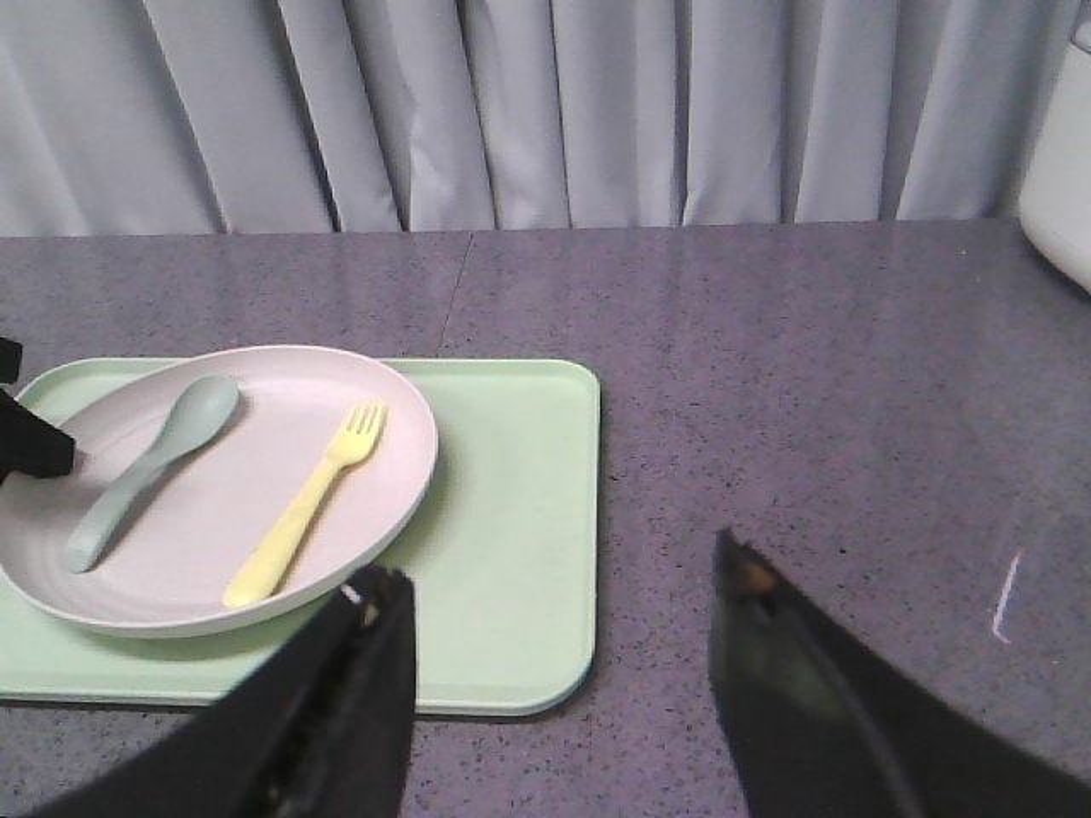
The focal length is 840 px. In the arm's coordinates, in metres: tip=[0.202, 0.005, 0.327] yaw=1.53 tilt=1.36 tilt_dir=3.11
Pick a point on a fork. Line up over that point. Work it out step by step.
Fork: at (353, 442)
Where the gripper would land: below the picture
Gap right in the picture ≈ -0.130 m
Gap up in the picture ≈ 0.322 m
Picture right, in the arm's axes = (cos(yaw), sin(yaw)) = (cos(1.53), sin(1.53)) = (0.041, 0.999)
Picture up, in the arm's axes = (-sin(yaw), cos(yaw)) = (-0.999, 0.041)
Move = gap right * picture right + gap up * picture up = -0.130 * (0.041, 0.999) + 0.322 * (-0.999, 0.041) = (-0.327, -0.117) m
Goal = tip + move = (0.202, 0.005) + (-0.327, -0.117) = (-0.125, -0.112) m
Length of the move = sqrt((-0.327)^2 + (-0.117)^2) = 0.347 m
Lined up before moving (within 0.02 m)? 0.347 >= 0.02, so no
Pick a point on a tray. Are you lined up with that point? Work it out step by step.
Tray: at (498, 546)
Where the gripper would land: below the picture
Gap right in the picture ≈ -0.043 m
Gap up in the picture ≈ 0.238 m
Picture right, in the arm's axes = (cos(yaw), sin(yaw)) = (cos(1.53), sin(1.53)) = (0.041, 0.999)
Picture up, in the arm's axes = (-sin(yaw), cos(yaw)) = (-0.999, 0.041)
Move = gap right * picture right + gap up * picture up = -0.043 * (0.041, 0.999) + 0.238 * (-0.999, 0.041) = (-0.240, -0.033) m
Goal = tip + move = (0.202, 0.005) + (-0.240, -0.033) = (-0.038, -0.028) m
Length of the move = sqrt((-0.240)^2 + (-0.033)^2) = 0.242 m
Lined up (within 0.02 m)? 0.242 >= 0.02, so no
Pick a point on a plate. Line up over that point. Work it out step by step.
Plate: at (157, 583)
Where the gripper would land: below the picture
Gap right in the picture ≈ -0.209 m
Gap up in the picture ≈ 0.220 m
Picture right, in the arm's axes = (cos(yaw), sin(yaw)) = (cos(1.53), sin(1.53)) = (0.041, 0.999)
Picture up, in the arm's axes = (-sin(yaw), cos(yaw)) = (-0.999, 0.041)
Move = gap right * picture right + gap up * picture up = -0.209 * (0.041, 0.999) + 0.220 * (-0.999, 0.041) = (-0.228, -0.200) m
Goal = tip + move = (0.202, 0.005) + (-0.228, -0.200) = (-0.026, -0.195) m
Length of the move = sqrt((-0.228)^2 + (-0.200)^2) = 0.303 m
Lined up before moving (within 0.02 m)? 0.303 >= 0.02, so no
